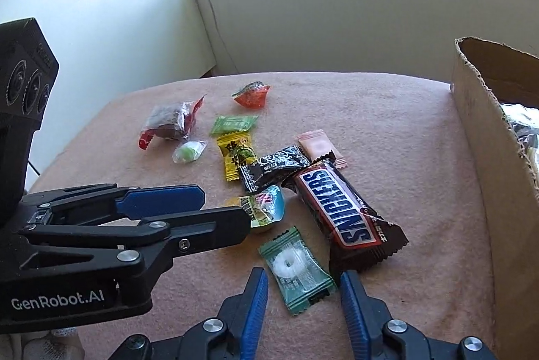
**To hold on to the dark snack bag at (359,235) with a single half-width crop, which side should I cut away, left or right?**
Left

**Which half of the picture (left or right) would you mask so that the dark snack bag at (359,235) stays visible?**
Left

